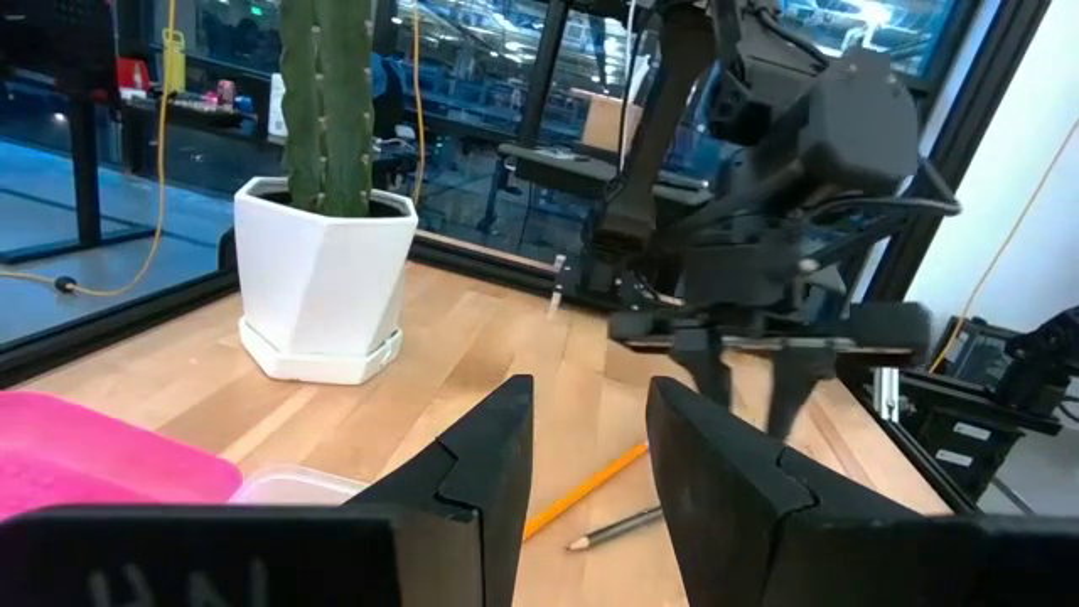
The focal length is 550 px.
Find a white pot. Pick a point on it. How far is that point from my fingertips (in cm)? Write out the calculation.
Where the fingertips would meet: pixel (595, 404), depth ≈ 11.0 cm
White pot: pixel (321, 262), depth ≈ 38.4 cm
Forward = object depth − fingertip depth = 38.4 − 11.0 = 27.4 cm
Right of the fingertips ≈ -16.8 cm
Down from the fingertips ≈ -5.2 cm
Straight-line distance = √(forward² + right² + down²) = √(27.4² + (-16.8)² + (-5.2)²) = 32.6 cm
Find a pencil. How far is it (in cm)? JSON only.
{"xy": [628, 457], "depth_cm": 43.3}
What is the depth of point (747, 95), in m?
0.344
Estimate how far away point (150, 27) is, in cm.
287.3
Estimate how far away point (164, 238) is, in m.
3.012
